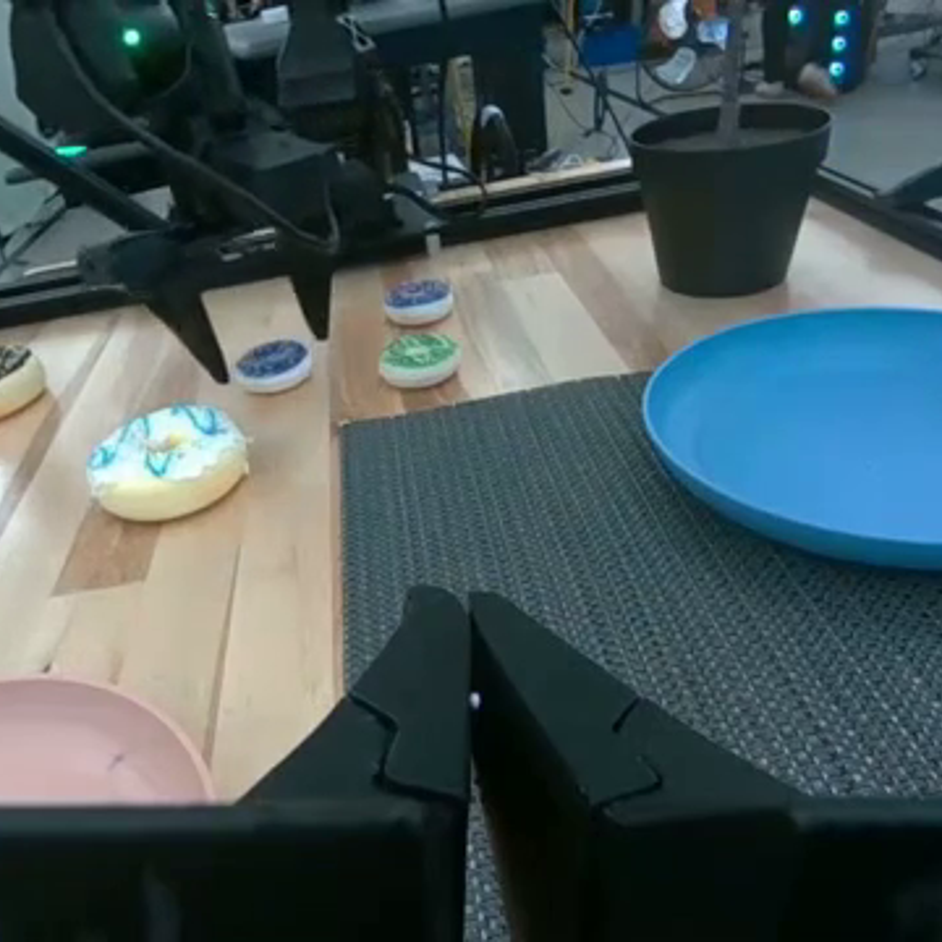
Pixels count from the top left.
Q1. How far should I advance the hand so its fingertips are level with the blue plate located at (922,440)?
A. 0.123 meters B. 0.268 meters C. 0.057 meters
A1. B

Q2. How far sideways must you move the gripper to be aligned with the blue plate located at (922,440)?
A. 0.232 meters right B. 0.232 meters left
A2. A

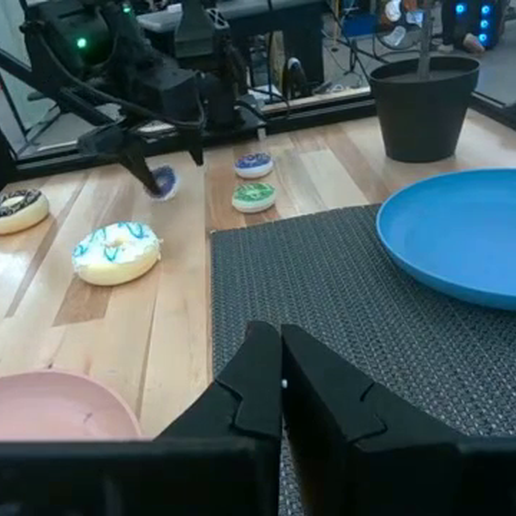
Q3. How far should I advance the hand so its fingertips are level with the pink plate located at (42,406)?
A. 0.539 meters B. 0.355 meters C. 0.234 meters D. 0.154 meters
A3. D

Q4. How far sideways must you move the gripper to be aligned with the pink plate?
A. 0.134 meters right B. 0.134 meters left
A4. B

